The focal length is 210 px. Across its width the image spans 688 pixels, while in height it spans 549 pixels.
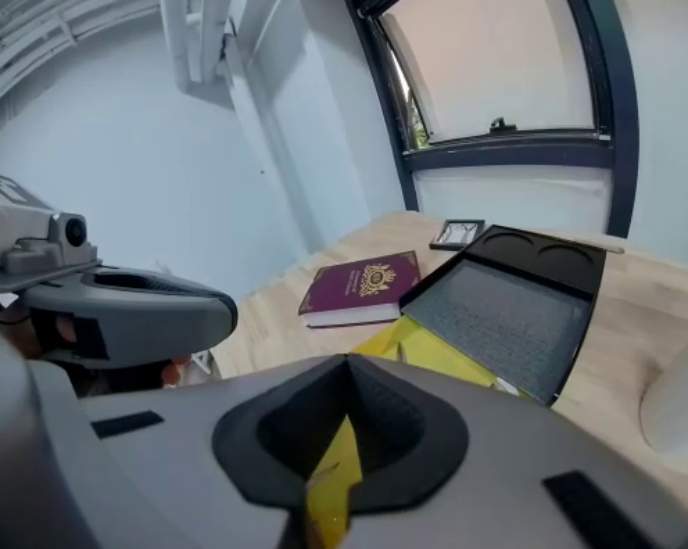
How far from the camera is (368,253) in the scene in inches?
22.96

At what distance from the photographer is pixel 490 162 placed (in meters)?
0.636

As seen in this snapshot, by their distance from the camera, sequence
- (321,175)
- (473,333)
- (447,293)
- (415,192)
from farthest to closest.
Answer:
(321,175) > (415,192) > (447,293) > (473,333)

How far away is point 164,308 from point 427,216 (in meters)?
0.717

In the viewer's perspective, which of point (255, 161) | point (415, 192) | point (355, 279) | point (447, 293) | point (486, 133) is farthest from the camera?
point (255, 161)

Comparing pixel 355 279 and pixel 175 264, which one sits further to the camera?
pixel 175 264

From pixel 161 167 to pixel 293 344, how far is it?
1.738 metres

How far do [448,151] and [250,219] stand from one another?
4.908 ft

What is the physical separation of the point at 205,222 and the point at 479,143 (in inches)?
71.41

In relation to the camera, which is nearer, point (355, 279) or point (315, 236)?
point (355, 279)

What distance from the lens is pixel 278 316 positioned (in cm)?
46.5

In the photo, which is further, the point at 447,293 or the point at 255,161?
the point at 255,161

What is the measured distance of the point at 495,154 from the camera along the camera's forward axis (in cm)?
59.7

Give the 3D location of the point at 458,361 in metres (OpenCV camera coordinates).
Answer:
(0.146, 0.114, 0.243)

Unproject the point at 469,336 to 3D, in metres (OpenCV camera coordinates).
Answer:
(0.135, 0.070, 0.206)

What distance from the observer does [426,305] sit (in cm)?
26.8

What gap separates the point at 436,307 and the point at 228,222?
170.6 cm

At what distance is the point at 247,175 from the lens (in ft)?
4.849

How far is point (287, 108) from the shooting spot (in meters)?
1.027

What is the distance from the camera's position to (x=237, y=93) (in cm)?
94.5

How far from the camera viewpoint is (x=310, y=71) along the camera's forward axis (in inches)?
27.11

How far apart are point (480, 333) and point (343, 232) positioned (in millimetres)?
1139

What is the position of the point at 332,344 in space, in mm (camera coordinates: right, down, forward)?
(-20, 119, 350)
